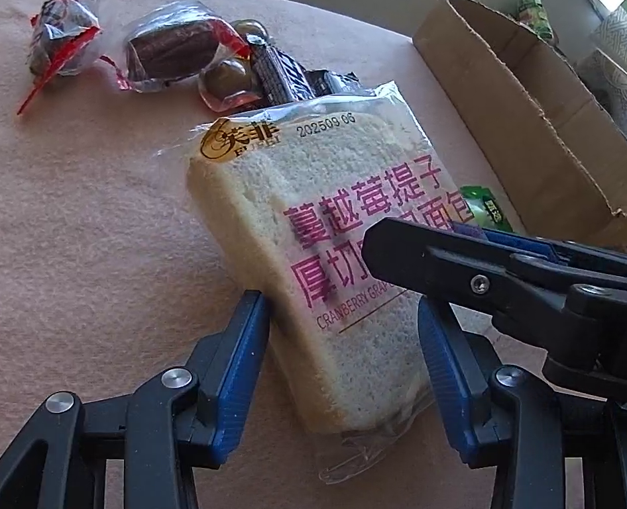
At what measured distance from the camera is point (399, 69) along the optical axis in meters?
0.299

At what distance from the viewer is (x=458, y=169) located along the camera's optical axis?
0.256 m

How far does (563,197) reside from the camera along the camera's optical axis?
0.219m

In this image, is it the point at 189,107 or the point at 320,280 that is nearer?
the point at 320,280

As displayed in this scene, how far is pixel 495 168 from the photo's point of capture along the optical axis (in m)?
0.273

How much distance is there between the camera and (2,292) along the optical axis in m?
0.110

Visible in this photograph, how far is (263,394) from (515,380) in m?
0.086

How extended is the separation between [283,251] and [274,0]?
0.868 feet

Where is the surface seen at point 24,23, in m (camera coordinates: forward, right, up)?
(0.166, -0.176, 0.126)

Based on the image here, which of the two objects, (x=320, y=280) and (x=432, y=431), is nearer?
(x=320, y=280)

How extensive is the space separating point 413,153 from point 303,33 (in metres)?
0.184

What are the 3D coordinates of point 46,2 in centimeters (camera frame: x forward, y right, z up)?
(13.8, -13.5, 11.4)

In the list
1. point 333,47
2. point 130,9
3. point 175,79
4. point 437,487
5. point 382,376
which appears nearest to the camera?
point 382,376

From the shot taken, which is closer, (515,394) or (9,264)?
(515,394)

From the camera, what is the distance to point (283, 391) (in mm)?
137

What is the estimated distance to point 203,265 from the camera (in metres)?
0.152

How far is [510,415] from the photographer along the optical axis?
0.226 ft

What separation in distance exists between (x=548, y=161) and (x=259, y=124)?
195mm

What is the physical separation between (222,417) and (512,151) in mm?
258

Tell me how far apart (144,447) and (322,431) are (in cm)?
6.4

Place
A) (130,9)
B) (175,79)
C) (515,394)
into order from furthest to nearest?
(130,9), (175,79), (515,394)

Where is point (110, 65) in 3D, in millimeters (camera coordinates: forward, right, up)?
(181, -111, 96)

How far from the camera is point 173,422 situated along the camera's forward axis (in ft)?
0.229
